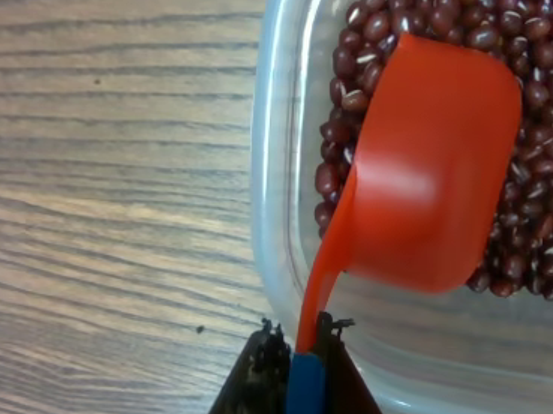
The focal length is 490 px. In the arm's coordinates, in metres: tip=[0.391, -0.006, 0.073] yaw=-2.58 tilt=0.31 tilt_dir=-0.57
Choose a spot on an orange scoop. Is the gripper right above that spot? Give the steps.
Orange scoop: at (408, 231)
Going straight down, the gripper lands at: (340, 244)
Offset right in the picture ≈ 0.020 m
Offset up in the picture ≈ 0.018 m
Picture right, in the arm's axes = (cos(yaw), sin(yaw)) = (cos(-2.58), sin(-2.58)) = (-0.846, -0.533)
Picture up, in the arm's axes = (-sin(yaw), cos(yaw)) = (0.533, -0.846)
Move = offset right × picture right + offset up × picture up = 0.020 × (-0.846, -0.533) + 0.018 × (0.533, -0.846) = (-0.007, -0.026) m
Target = tip + move = (0.391, -0.006) + (-0.007, -0.026) = (0.384, -0.032) m
Distance to move = √((-0.007)² + (-0.026)²) = 0.027 m
Lined up (within 0.02 m)? 0.027 ≥ 0.02, so no
